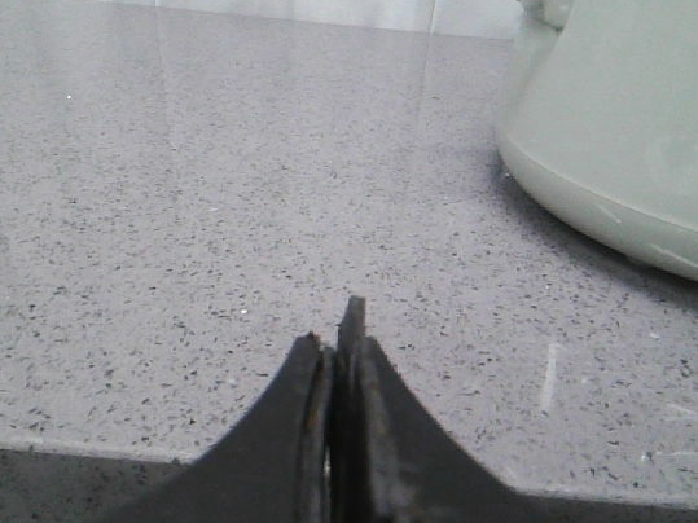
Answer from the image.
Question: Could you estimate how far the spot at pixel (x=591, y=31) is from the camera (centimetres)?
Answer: Roughly 26.2 cm.

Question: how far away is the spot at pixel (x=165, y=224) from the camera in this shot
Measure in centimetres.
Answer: Roughly 29.6 cm.

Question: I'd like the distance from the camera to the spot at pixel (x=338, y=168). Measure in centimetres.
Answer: Roughly 37.0 cm.

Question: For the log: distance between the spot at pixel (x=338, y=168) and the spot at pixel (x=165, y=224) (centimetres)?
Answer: Roughly 11.5 cm.

